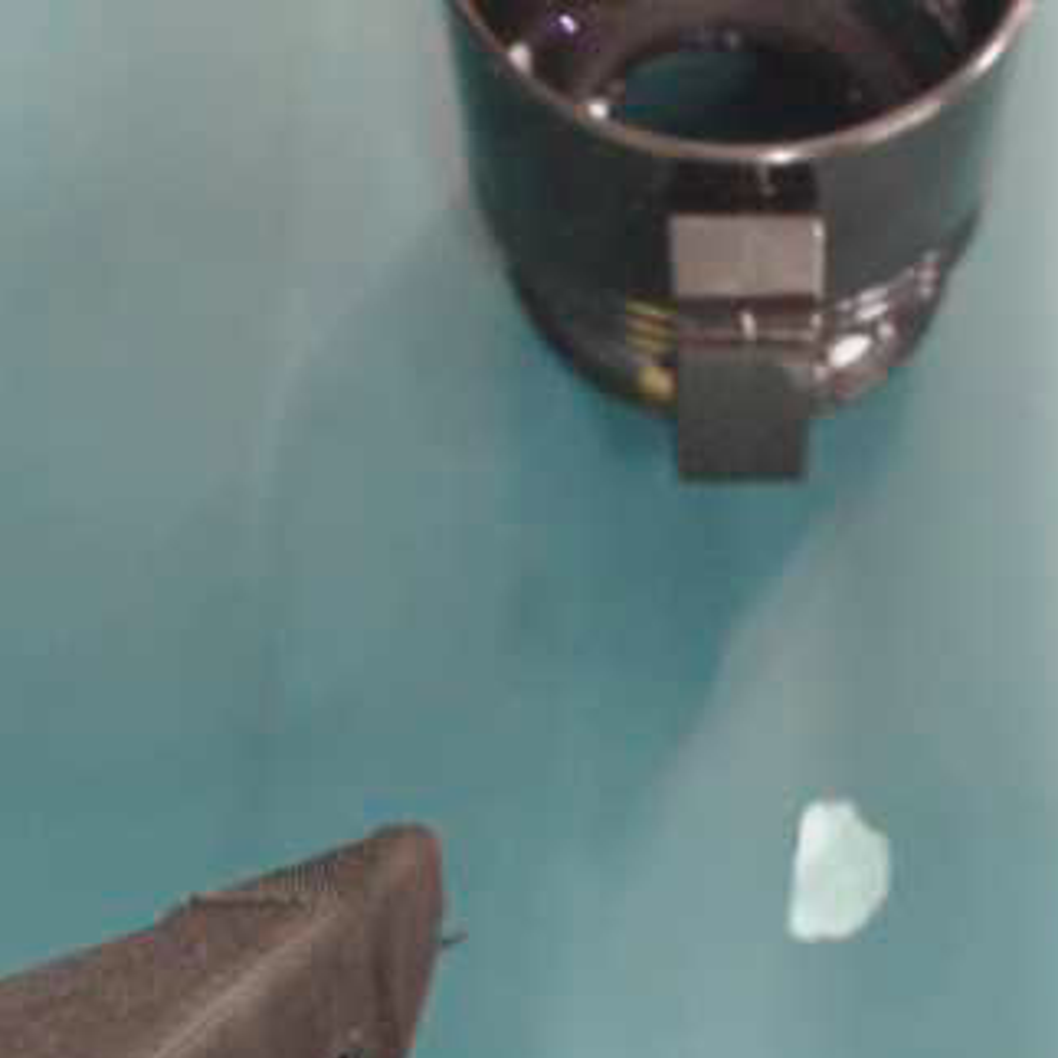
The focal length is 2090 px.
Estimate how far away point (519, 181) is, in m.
0.245
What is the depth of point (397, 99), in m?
0.300
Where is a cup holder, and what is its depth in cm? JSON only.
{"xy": [741, 165], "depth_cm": 21.6}
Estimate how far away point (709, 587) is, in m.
0.277
